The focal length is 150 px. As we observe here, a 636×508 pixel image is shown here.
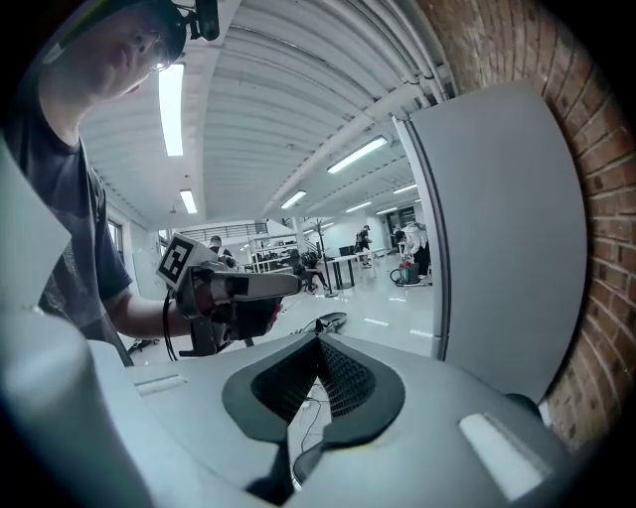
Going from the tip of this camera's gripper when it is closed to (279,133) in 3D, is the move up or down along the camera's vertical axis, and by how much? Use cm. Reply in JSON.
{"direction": "up", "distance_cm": 203.6}

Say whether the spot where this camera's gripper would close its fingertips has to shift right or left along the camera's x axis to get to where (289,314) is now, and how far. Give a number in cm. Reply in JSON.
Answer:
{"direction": "left", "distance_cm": 51.8}

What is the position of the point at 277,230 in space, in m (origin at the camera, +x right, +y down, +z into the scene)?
(-1.199, -0.842, 4.183)

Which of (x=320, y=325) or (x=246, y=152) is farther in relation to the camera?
(x=246, y=152)

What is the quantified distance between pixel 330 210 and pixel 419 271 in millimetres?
2920

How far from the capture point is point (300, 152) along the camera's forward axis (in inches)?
96.51

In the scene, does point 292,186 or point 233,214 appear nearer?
point 292,186

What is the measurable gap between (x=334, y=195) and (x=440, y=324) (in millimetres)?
4287

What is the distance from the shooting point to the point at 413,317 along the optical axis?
1.732 m

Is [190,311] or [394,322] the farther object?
[394,322]

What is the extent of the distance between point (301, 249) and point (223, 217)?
2525 millimetres

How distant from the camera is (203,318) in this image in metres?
0.136

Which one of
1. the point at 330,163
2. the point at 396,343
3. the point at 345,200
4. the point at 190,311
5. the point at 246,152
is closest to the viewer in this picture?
the point at 190,311

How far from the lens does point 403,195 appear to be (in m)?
4.298

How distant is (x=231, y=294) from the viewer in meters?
0.135

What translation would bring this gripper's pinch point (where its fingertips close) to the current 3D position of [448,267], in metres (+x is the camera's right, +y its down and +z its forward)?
(0.437, -0.028, 0.303)

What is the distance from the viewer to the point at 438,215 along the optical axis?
40.5cm

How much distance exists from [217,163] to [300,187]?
6.316 feet

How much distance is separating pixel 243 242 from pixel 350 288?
3.192 m

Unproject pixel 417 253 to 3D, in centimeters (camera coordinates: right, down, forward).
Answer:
(212.5, -14.0, 290.6)

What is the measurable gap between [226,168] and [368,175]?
126.18 inches

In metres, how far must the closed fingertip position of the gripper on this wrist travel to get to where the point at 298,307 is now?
2.814

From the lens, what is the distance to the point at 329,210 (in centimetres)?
436.6

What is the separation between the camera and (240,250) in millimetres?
4037

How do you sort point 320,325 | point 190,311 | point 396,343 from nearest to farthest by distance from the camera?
1. point 190,311
2. point 396,343
3. point 320,325

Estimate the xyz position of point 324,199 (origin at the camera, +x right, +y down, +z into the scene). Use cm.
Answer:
(14.9, -179.5, 429.4)

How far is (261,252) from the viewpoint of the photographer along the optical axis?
12.468 ft
